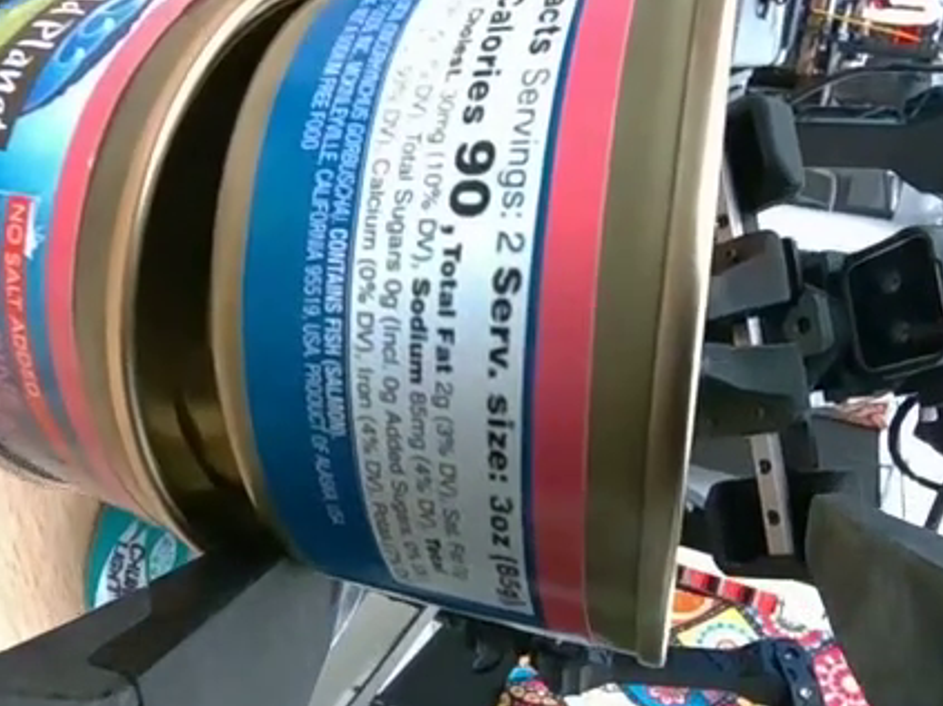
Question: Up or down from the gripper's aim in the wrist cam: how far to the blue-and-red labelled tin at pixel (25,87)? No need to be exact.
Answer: Should be 6cm up.

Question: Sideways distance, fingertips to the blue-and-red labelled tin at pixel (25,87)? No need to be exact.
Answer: Probably 7cm left.

